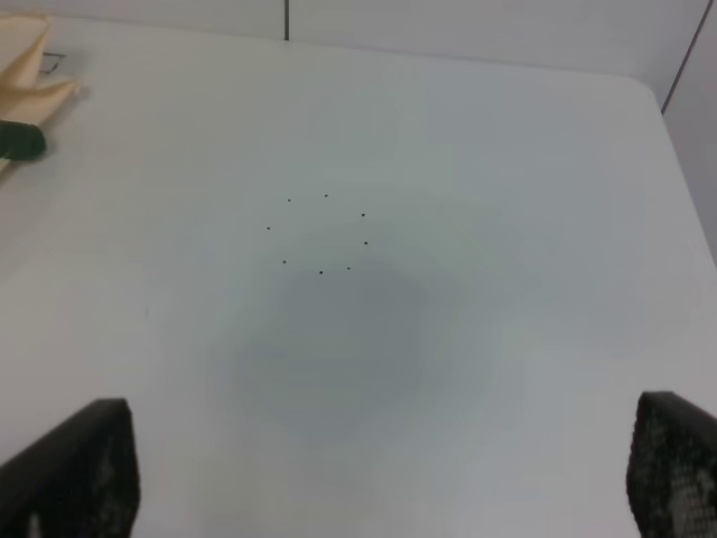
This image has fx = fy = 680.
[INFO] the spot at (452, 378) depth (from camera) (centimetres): 44
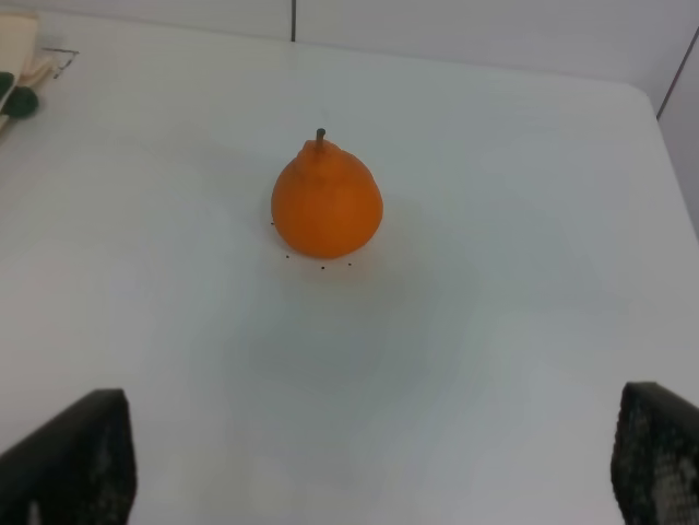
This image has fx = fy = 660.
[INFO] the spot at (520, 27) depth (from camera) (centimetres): 66
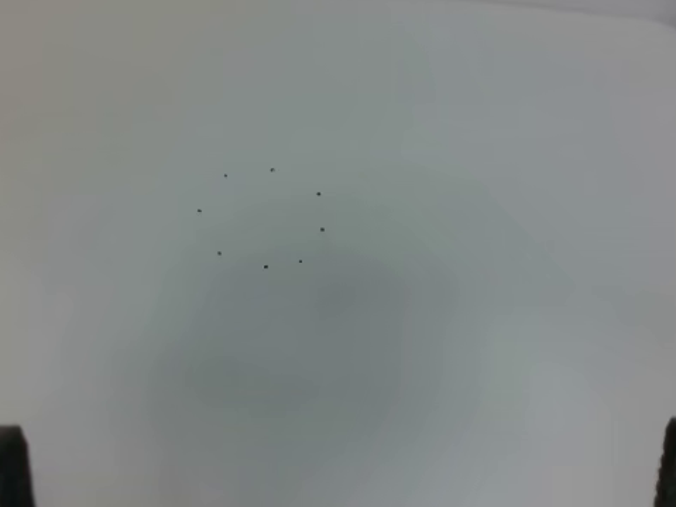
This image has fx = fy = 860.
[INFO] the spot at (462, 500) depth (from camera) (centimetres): 40
